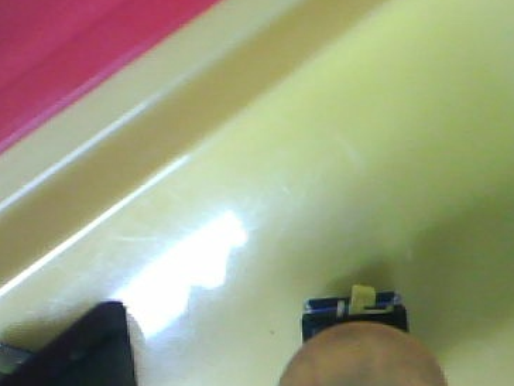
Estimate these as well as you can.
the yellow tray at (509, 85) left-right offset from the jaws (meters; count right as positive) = 0.053
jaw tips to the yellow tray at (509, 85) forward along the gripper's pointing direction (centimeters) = 12.3
